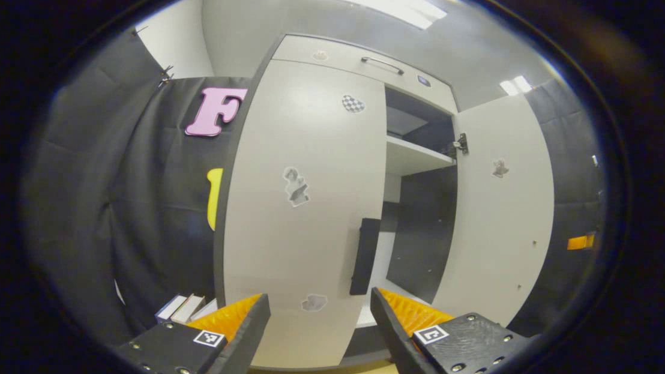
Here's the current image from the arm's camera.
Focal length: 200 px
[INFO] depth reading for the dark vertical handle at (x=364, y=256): 293 millimeters
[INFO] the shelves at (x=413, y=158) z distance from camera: 503 millimeters
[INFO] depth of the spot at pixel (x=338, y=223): 325 millimeters
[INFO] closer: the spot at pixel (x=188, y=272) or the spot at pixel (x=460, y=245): The spot at pixel (x=460, y=245)
